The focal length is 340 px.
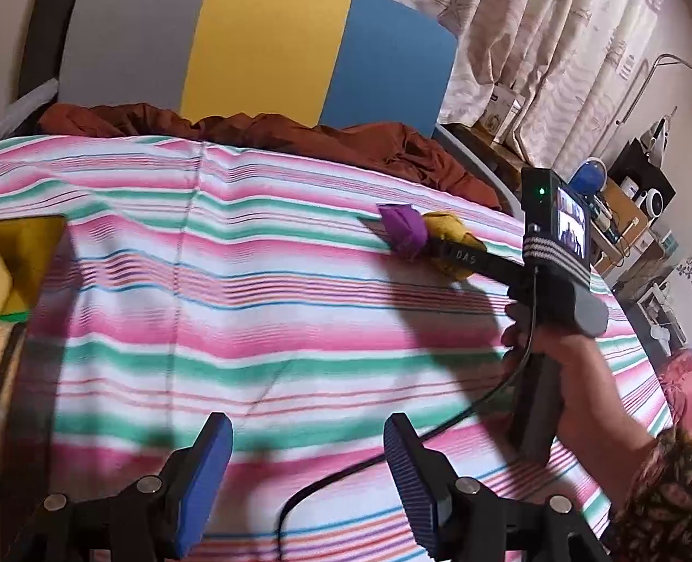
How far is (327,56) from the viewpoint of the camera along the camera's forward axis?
0.750 m

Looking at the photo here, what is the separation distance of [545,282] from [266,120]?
0.376m

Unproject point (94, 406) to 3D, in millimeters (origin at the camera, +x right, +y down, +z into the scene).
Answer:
(-127, 60, 126)

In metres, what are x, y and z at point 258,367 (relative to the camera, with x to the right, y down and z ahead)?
(-0.051, 0.050, 0.187)

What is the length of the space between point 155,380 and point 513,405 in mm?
246

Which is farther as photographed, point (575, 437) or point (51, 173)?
point (51, 173)

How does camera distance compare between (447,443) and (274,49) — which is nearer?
(447,443)

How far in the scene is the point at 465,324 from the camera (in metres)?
0.294

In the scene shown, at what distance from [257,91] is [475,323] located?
779mm

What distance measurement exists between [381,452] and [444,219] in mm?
239

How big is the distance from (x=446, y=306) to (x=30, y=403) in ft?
1.034

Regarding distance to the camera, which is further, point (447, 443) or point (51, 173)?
point (51, 173)

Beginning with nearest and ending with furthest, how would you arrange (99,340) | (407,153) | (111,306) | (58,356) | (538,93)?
(58,356)
(99,340)
(111,306)
(407,153)
(538,93)

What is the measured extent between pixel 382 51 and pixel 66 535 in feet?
3.431

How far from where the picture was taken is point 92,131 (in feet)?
1.136

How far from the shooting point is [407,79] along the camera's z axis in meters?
0.859

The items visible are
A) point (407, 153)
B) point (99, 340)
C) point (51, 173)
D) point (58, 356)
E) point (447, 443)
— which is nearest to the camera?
point (58, 356)

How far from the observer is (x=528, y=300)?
0.666 feet

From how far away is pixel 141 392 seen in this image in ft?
0.477

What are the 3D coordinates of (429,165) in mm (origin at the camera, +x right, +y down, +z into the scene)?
(179, -248, 673)

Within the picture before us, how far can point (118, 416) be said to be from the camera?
0.128 m

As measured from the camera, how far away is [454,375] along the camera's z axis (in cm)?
24.3

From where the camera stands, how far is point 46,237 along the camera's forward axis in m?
0.154
